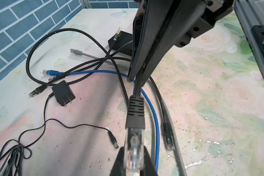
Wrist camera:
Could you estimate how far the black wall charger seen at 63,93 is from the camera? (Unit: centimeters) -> 28.1 cm.
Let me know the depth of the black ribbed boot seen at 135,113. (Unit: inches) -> 3.2 in.
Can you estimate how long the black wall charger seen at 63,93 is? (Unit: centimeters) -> 5.4 cm.
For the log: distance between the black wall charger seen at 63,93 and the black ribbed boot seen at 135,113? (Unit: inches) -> 10.2 in.
